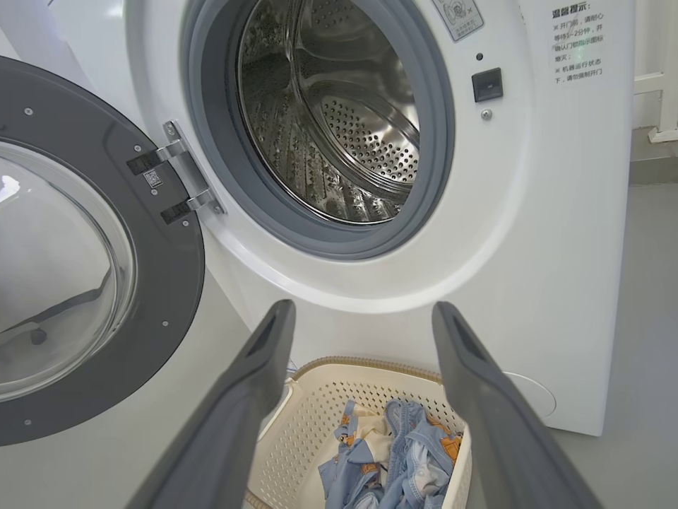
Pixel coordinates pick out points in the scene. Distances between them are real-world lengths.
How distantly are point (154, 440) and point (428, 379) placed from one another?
0.584 meters

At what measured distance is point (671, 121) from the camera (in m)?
0.803

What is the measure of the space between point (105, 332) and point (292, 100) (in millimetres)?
491

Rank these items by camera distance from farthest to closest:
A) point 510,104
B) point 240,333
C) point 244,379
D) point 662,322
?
1. point 240,333
2. point 662,322
3. point 510,104
4. point 244,379

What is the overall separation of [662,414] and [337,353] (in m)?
0.448

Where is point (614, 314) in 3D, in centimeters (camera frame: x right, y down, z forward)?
(25.0, 5.5, 30.2)

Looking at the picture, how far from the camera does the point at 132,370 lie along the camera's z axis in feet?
1.580

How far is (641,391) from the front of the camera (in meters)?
0.451

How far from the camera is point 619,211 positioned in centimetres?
25.1

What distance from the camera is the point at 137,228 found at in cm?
43.6

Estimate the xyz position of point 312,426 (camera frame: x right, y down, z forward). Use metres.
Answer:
(-0.041, 0.263, 0.532)

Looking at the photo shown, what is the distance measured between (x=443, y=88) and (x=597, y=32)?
0.350ft

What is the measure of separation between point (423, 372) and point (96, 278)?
42.5 cm

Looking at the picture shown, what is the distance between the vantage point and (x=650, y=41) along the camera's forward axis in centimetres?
76.6

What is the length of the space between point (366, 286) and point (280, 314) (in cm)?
37.8

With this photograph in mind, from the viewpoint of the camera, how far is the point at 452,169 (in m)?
0.316

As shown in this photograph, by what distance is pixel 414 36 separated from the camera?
265mm

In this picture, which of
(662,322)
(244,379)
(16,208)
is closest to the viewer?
(244,379)

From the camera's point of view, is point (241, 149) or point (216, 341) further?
point (216, 341)

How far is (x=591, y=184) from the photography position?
250mm

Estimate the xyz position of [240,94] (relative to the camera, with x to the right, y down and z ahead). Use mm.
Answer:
(-131, -213, 464)

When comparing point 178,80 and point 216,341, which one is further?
point 216,341

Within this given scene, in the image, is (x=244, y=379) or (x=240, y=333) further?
(x=240, y=333)
